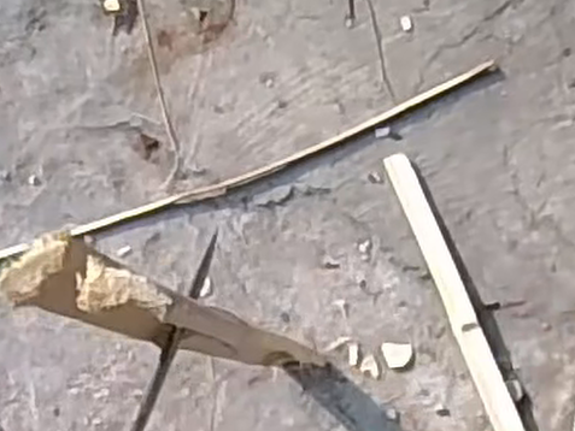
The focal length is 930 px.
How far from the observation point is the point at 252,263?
1.280m

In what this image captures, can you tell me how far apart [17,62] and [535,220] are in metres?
0.764

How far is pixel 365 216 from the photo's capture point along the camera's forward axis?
129.3 centimetres

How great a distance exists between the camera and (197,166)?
1.298 metres

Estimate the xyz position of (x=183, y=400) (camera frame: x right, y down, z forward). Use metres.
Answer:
(-0.140, 0.251, 1.252)

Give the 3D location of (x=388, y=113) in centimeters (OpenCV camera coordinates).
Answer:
(14.0, -14.2, 130.0)

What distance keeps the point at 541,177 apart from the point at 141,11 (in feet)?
1.998

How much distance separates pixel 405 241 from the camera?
1.282 m

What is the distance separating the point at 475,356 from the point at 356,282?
18.5cm

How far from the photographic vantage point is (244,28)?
52.10 inches

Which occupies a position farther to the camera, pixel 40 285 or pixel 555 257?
pixel 555 257

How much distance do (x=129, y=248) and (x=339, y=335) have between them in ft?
1.020

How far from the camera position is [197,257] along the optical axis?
4.203 ft

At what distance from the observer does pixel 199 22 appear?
4.344 feet

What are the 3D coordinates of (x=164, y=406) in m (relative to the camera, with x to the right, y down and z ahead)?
(-0.167, 0.259, 1.253)

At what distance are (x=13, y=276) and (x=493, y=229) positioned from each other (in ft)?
3.286

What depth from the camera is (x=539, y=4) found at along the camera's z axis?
4.356ft

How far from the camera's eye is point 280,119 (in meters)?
1.310

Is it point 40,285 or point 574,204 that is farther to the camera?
point 574,204

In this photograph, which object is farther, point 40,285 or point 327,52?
point 327,52

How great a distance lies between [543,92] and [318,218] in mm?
360
